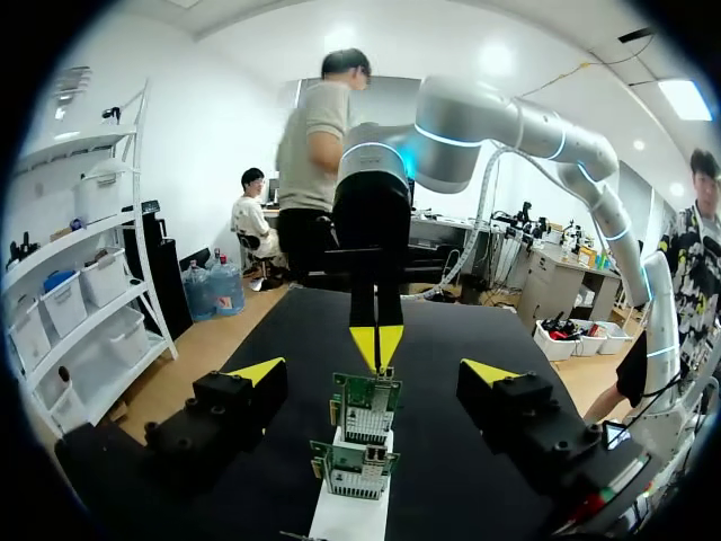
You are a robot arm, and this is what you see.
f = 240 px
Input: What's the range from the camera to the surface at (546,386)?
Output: 60 mm
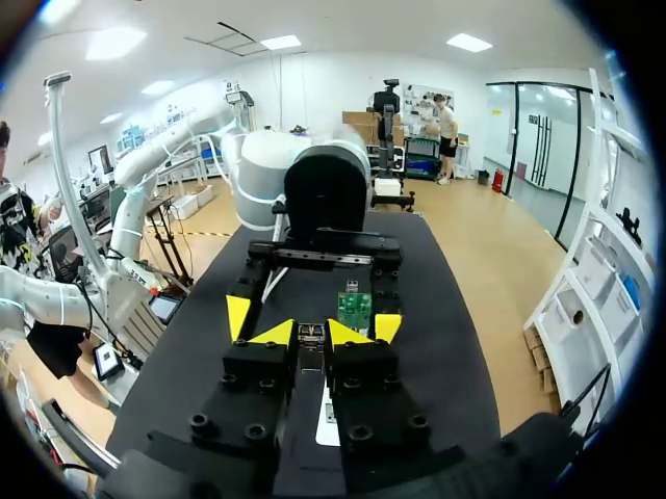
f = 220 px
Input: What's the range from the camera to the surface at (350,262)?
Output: 185 mm
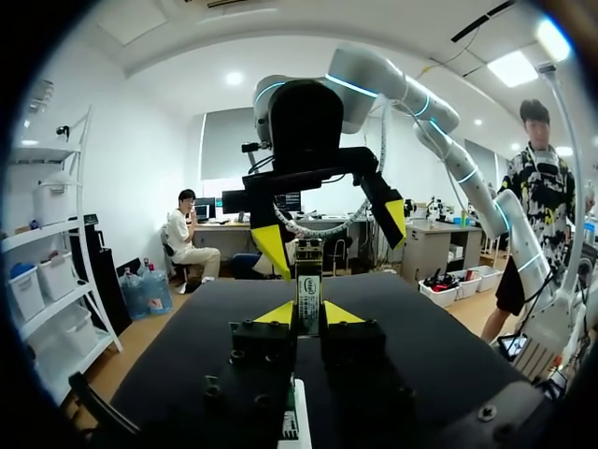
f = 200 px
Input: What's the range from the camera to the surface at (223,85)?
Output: 1872 mm
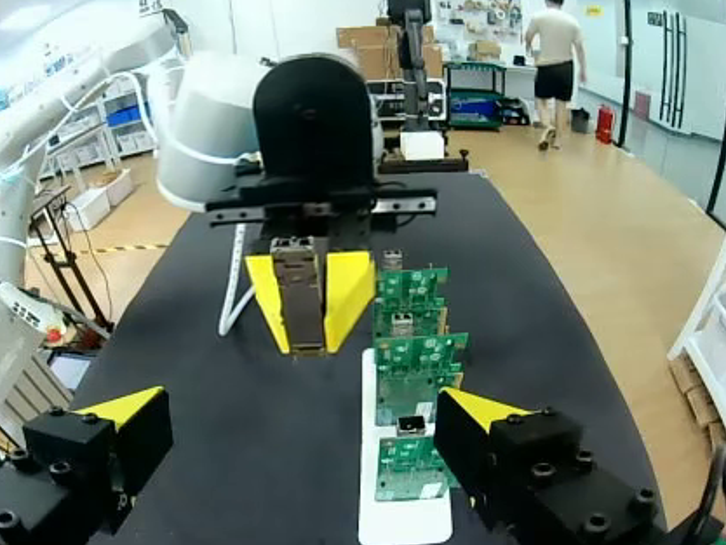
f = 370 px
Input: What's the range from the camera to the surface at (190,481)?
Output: 289 mm
